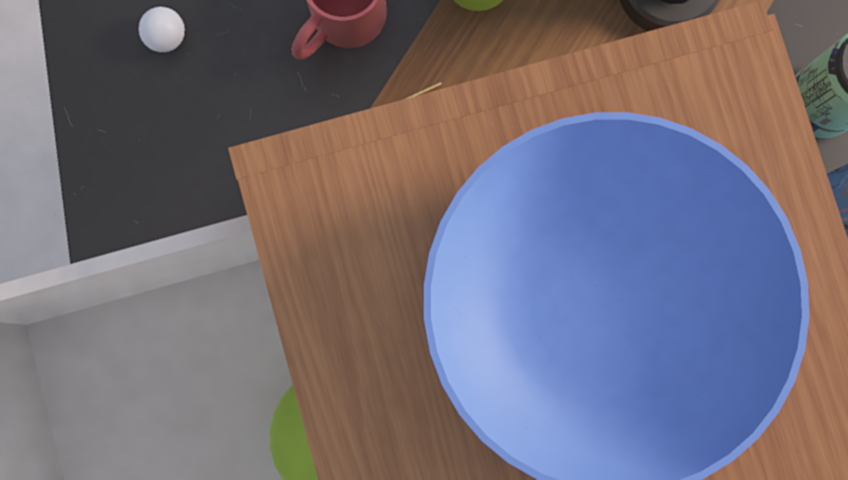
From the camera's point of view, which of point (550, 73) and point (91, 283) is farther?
point (91, 283)

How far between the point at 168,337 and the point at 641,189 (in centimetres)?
30.8

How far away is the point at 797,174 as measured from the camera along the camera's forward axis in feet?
1.732

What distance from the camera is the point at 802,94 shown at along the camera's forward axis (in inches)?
39.26

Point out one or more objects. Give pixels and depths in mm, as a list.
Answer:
- bowl (616,301): 518 mm

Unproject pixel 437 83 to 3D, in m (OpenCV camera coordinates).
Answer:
(0.012, -0.143, 1.049)

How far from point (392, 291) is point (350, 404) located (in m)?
0.054

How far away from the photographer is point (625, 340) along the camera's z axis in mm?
516

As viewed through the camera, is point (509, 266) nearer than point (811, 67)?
Yes

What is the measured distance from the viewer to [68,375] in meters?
0.678

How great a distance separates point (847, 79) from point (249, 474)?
564mm

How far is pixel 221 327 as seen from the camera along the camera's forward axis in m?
0.681

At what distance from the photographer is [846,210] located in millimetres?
897

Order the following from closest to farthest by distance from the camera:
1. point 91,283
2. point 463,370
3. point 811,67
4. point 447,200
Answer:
point 463,370, point 447,200, point 91,283, point 811,67

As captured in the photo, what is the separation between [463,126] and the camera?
53.1 cm

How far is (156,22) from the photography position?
3.340 ft

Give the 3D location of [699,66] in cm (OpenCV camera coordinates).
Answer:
(12.8, -8.0, 53.4)
